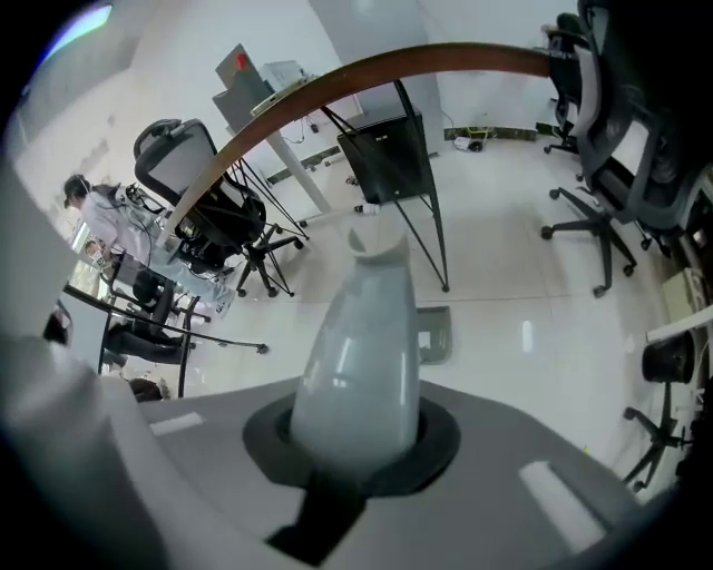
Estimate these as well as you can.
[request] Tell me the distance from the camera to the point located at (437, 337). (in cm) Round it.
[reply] The camera is 62 cm from the point located at (437, 337).
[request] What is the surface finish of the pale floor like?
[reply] Smooth and shiny
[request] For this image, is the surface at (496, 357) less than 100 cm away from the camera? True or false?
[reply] True
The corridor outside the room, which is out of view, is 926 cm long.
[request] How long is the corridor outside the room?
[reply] 926 cm
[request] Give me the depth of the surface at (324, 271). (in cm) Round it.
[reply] The surface at (324, 271) sits about 98 cm away.
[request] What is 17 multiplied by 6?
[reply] 102
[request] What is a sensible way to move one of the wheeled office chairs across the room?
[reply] Hold the backrest and roll it gently
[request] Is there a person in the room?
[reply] Yes, on the left side
